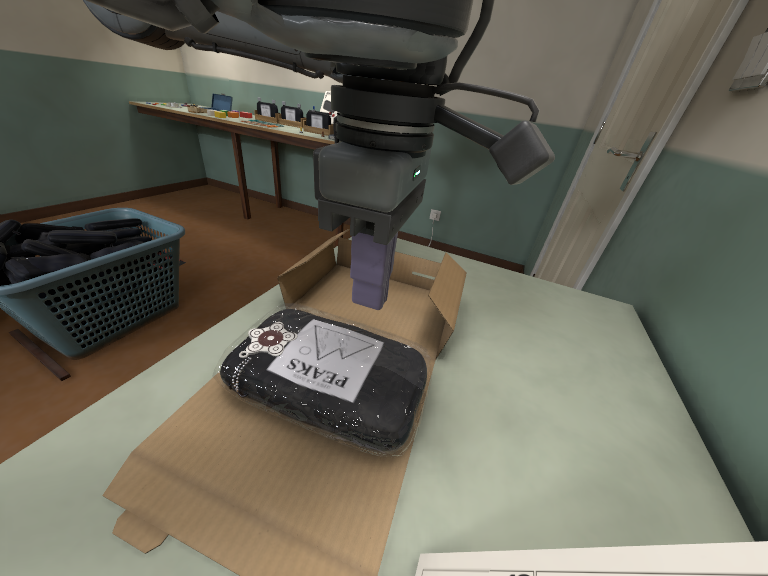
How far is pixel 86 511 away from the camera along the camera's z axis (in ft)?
0.696

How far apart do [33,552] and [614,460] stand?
470mm

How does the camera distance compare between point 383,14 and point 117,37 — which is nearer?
point 383,14

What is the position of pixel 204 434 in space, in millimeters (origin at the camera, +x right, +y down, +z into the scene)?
(-163, 133, 265)

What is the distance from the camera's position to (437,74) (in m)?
0.159

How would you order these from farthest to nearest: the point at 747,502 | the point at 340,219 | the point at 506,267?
the point at 506,267
the point at 747,502
the point at 340,219

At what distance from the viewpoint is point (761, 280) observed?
0.334 metres

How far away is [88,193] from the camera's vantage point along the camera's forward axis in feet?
8.061

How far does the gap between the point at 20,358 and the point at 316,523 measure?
69.69 inches

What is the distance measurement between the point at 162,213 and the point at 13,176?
84.8 cm

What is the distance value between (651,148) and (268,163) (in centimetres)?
299.0

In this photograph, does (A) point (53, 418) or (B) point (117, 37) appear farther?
(B) point (117, 37)

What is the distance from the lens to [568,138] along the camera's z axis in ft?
6.131

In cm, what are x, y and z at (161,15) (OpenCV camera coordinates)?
(-6.3, -7.8, 8.3)

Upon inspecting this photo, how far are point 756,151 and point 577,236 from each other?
2.668ft

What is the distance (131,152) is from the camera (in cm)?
263.8

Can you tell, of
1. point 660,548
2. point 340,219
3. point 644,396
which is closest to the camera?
point 660,548

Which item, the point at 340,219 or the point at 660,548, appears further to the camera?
the point at 340,219

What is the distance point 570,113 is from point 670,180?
62.53 inches

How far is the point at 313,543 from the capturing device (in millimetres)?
211

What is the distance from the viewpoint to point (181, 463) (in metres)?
0.244

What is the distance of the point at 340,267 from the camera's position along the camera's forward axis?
545 millimetres

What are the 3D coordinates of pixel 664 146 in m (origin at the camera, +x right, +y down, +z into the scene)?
(0.651, -0.328, 0.677)
